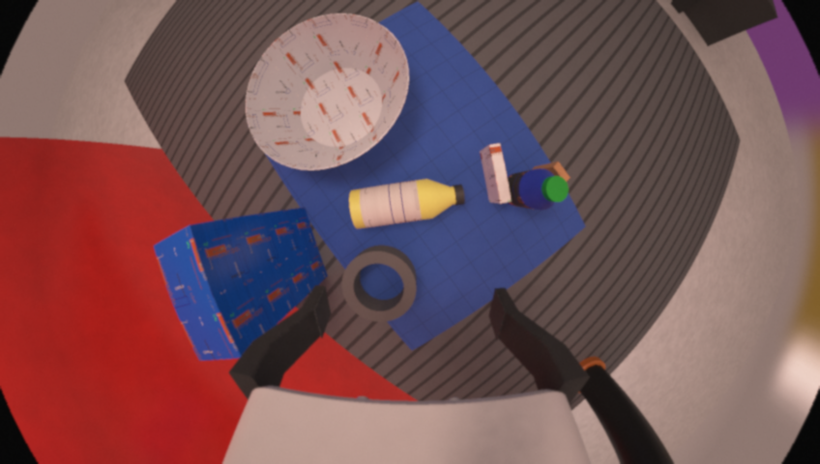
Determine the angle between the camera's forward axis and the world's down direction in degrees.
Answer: 8
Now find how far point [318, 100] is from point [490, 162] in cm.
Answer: 29.2
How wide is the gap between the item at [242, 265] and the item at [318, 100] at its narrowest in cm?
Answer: 6.2
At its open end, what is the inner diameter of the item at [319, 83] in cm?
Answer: 22.8
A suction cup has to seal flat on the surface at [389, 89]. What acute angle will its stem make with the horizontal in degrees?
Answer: 26
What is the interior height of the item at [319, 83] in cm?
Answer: 9.8
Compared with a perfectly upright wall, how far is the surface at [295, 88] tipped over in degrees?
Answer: 27
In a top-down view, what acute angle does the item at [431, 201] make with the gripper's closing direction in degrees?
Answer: 9
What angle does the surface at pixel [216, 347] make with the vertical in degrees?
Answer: 90
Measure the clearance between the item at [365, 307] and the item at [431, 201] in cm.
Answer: 3.3
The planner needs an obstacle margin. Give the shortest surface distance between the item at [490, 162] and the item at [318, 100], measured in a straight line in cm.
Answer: 12.9
